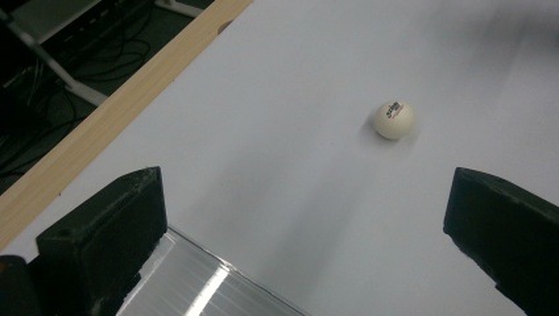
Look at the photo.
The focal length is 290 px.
The span of the ball at 394,119 from edge to edge is 0.041 m.
The segment joining the ball at 394,119 and the tray at 199,282 has a length of 0.245 m.
